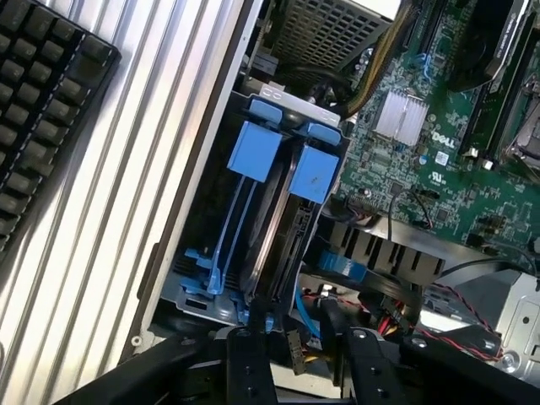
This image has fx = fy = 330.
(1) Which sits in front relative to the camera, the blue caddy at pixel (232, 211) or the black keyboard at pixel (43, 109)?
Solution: blue caddy
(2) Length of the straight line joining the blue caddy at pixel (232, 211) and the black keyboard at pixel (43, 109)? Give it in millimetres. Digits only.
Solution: 189
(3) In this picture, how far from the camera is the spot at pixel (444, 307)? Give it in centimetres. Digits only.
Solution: 29
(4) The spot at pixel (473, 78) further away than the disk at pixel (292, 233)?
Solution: yes
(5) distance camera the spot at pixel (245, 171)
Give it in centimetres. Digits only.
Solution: 17
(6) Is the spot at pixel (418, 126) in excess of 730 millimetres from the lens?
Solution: no
